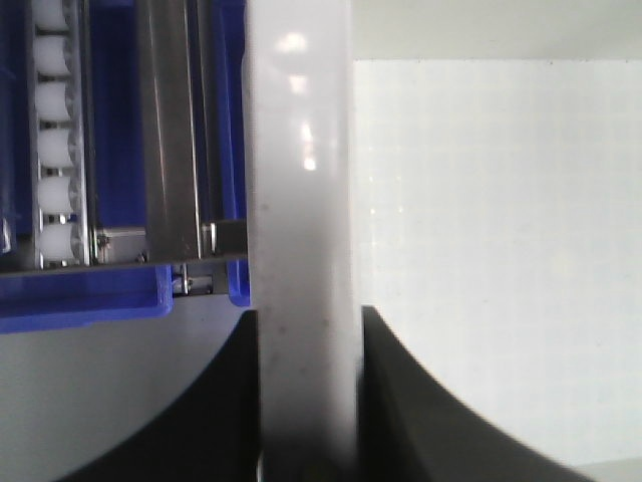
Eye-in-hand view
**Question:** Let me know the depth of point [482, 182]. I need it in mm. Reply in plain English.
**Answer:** Somewhere near 306 millimeters.

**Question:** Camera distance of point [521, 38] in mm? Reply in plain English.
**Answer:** Estimated at 284 millimeters.

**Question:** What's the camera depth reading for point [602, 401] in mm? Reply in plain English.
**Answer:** The depth is 315 millimeters.

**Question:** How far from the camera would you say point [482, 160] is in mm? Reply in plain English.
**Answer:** Somewhere near 306 millimeters.

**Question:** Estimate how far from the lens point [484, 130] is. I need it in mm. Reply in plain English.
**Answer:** It's 306 millimeters away.

